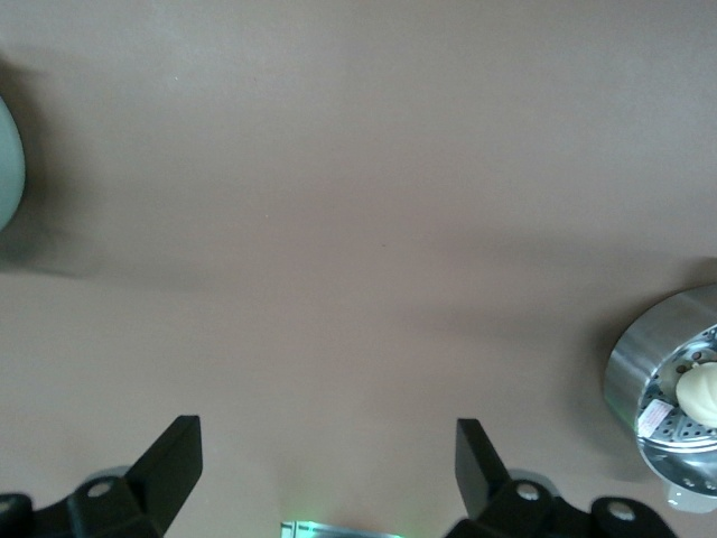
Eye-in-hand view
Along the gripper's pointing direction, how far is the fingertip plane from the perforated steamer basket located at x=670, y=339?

28.7 cm ahead.

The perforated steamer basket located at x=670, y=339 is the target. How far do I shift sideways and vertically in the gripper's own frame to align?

Move 34.3 cm right and 4.7 cm down.

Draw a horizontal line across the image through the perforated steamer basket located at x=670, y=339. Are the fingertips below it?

Yes.

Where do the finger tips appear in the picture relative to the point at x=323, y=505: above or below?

The finger tips appear above the point at x=323, y=505 in the picture.

